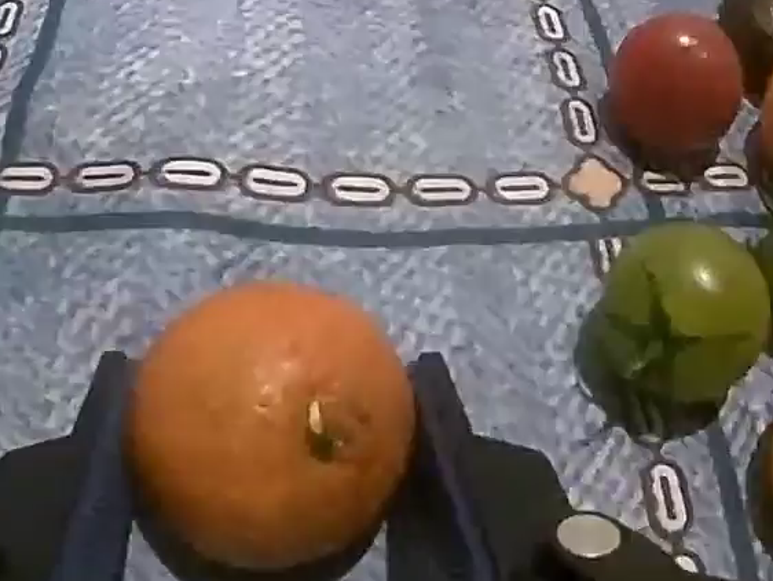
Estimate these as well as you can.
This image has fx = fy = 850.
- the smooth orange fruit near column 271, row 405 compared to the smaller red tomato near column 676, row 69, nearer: the smooth orange fruit
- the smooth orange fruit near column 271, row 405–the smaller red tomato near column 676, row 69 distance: 10.8 centimetres
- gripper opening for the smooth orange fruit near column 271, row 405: 3.6 centimetres
